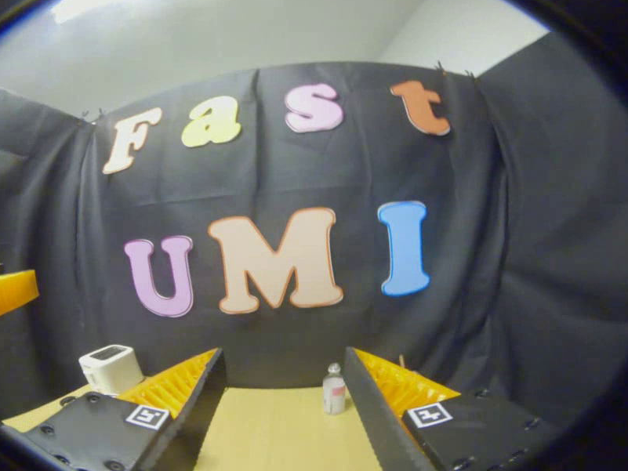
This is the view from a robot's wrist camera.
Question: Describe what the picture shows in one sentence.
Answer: A gripper with black and yellow fingers is open over a pale yellow table with a small bottle and a white device, in front of a dark curtain decorated with colourful letters.

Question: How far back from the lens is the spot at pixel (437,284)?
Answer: 70.8 cm

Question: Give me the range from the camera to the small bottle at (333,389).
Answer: 51.4 cm

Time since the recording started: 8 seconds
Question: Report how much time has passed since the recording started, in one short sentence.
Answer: 8 seconds have passed since the recording started.

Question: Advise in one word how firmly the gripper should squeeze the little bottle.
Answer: Gently

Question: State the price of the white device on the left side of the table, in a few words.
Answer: Can't tell from the photo

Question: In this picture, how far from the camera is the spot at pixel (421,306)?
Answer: 70.3 cm

